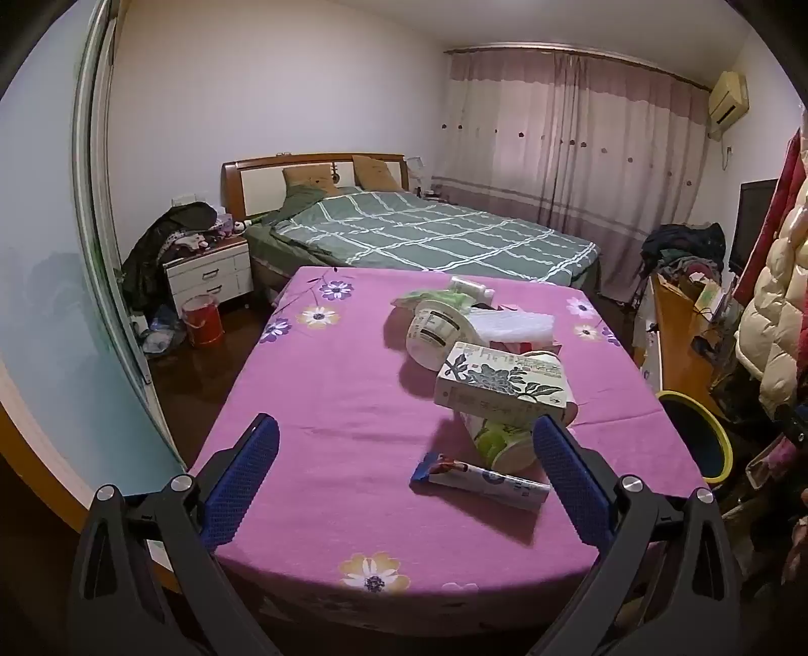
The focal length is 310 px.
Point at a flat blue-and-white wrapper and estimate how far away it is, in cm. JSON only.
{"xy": [480, 479], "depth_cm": 23.9}
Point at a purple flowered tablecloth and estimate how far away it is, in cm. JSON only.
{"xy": [329, 403], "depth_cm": 34.3}
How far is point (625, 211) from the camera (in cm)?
221.1
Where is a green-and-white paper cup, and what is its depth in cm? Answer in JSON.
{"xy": [499, 444], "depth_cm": 25.3}
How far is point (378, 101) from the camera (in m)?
2.431
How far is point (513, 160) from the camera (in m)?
2.785
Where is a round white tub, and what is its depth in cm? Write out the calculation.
Position in the image: (434, 332)
Opposite edges: (409, 356), (464, 314)
Size in the image = sqrt((464 - 409)^2 + (356 - 314)^2) = 69 px
True size: about 8.8 cm
Distance = focal length * true size / size in the image = 310 * 8.8 / 69 = 39.5 cm
